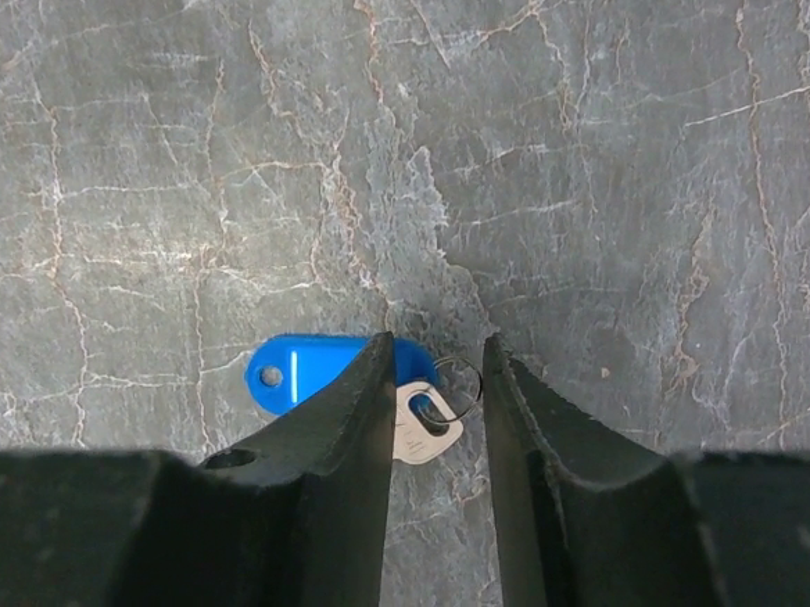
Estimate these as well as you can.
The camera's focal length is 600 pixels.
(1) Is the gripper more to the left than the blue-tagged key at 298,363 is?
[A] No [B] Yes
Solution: A
